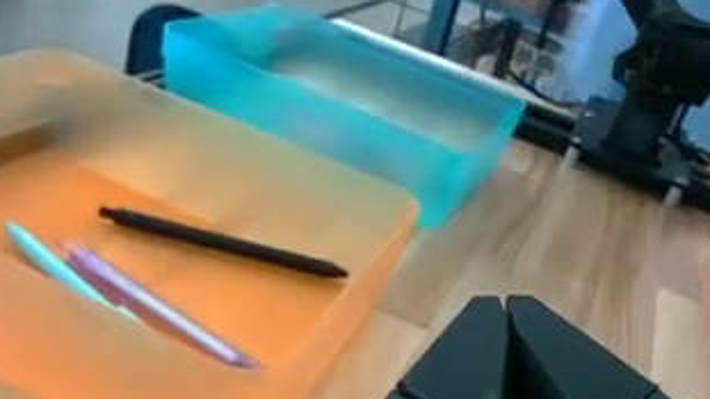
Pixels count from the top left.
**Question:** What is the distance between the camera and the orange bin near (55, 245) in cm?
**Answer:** 41.2

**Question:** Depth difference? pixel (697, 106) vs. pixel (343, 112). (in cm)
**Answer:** 17.7

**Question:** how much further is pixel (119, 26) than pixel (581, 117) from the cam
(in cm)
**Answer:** 237.5

